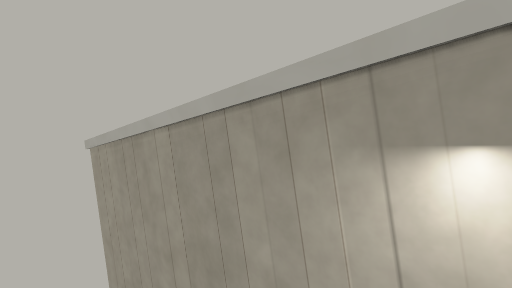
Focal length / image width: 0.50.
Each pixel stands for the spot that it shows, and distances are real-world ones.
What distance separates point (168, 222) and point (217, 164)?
0.619m

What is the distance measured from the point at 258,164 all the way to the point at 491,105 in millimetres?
741

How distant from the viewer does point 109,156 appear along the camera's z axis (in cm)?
209.0

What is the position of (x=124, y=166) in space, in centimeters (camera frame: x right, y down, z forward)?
(-97.1, 16.6, 192.6)

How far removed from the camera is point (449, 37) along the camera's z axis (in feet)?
2.072

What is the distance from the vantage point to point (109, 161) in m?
2.099

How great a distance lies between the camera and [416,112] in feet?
2.318

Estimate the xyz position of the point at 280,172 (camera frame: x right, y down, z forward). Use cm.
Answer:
(9.6, 11.1, 101.6)

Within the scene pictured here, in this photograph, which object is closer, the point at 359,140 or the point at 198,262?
the point at 359,140

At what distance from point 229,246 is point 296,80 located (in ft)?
2.733

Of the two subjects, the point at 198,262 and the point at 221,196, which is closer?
the point at 221,196

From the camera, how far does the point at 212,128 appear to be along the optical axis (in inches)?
49.31

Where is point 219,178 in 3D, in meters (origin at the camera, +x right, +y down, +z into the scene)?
(-0.175, 0.166, 1.252)

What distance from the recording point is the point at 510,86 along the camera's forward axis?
58.6cm

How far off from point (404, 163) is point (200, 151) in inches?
36.16

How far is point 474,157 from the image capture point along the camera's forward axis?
637 mm

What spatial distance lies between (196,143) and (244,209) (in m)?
0.430

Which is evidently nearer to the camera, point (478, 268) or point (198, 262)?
point (478, 268)

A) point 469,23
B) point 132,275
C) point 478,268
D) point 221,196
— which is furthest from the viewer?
point 132,275

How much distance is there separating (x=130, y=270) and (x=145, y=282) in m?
0.236

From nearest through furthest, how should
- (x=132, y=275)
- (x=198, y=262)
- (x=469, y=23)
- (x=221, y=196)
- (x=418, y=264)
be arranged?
(x=469, y=23) < (x=418, y=264) < (x=221, y=196) < (x=198, y=262) < (x=132, y=275)

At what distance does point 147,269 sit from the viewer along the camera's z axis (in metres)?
1.832

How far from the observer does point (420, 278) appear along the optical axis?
73.6 centimetres
